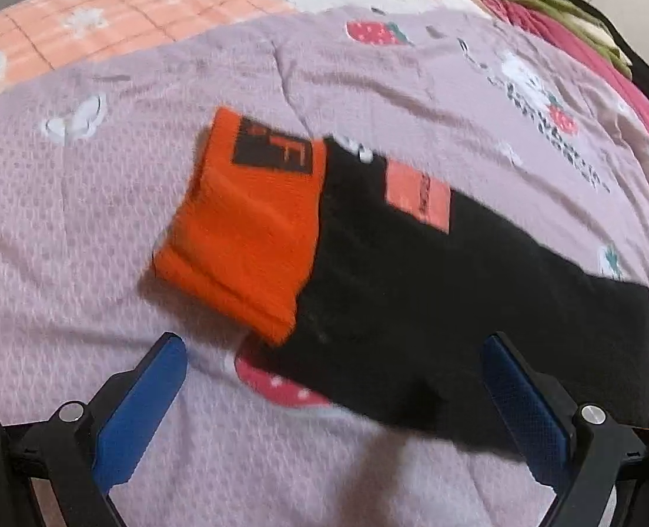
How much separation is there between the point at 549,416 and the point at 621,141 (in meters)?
0.656

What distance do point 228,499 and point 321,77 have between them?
21.5 cm

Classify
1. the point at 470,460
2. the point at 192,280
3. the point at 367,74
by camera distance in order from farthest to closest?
the point at 367,74, the point at 470,460, the point at 192,280

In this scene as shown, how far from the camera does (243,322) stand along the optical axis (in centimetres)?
11.0

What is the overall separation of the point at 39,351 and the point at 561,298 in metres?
0.258

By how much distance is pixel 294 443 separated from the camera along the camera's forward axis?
0.357ft

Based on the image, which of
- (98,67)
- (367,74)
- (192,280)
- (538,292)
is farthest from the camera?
(367,74)

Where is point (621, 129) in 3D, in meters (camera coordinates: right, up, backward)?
(0.531, 0.228, -0.450)

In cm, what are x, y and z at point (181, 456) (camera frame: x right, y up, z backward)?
(-4.4, -6.1, -9.5)

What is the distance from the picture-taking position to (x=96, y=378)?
0.296 feet

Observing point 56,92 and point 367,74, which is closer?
point 56,92

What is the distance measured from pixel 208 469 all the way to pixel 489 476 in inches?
4.47

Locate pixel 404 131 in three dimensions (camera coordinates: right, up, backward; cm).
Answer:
(4.9, 8.0, -20.6)

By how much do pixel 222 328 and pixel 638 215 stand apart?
541 mm

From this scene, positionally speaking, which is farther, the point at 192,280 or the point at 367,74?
the point at 367,74

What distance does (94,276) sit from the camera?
100 millimetres

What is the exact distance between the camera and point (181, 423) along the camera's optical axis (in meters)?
0.099

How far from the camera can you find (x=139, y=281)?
107mm

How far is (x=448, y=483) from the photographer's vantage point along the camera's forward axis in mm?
118

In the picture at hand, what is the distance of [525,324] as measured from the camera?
0.548 ft

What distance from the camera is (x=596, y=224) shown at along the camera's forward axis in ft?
0.888

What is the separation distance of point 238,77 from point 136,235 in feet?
0.373
